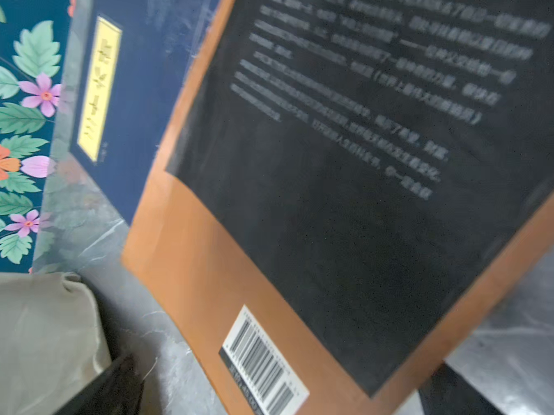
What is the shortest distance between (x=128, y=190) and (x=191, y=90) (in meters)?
0.080

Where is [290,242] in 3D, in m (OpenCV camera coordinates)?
(0.006, 0.013, 0.115)

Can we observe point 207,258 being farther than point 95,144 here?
No

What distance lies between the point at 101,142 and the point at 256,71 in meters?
0.139

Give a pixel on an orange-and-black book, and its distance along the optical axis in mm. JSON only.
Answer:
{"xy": [354, 161], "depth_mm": 100}

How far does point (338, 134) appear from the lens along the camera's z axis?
10.3 cm

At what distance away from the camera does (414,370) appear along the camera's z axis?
9.2cm

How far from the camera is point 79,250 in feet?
1.218

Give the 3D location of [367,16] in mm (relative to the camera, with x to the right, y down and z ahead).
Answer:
(31, -61, 95)

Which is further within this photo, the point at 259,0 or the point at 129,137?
the point at 129,137

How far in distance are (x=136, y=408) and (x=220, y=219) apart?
8.0cm

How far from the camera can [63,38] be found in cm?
37.5

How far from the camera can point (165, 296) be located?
16.5cm

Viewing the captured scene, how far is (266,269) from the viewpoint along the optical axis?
0.122 m

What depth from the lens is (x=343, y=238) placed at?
10.3cm

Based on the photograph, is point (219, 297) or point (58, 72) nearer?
point (219, 297)

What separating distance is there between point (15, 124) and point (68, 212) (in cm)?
15.3

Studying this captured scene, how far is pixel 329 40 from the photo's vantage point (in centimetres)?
10.3
